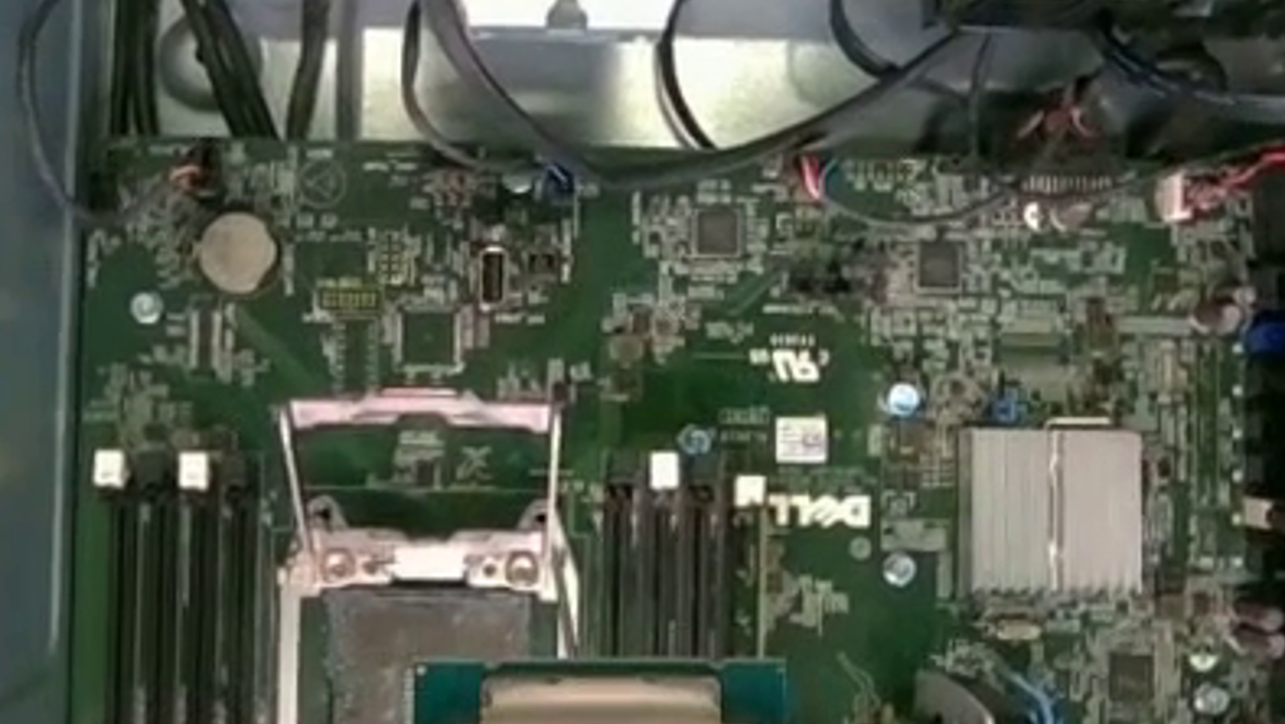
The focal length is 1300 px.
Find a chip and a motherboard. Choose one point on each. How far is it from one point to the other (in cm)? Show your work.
Chip: at (715, 226), depth: about 33.5 cm
Motherboard: at (882, 428), depth: about 33.4 cm
Gap in the image plane: about 6.8 cm
Depth gap = 33.5 - 33.4 = 0.1 cm
Distance = sqrt(gap in the image plane^2 + depth gap^2) = sqrt(6.8^2 + 0.1^2) = 6.8 cm
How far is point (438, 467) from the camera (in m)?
0.331
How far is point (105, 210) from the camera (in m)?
0.328
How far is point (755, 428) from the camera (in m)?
0.333
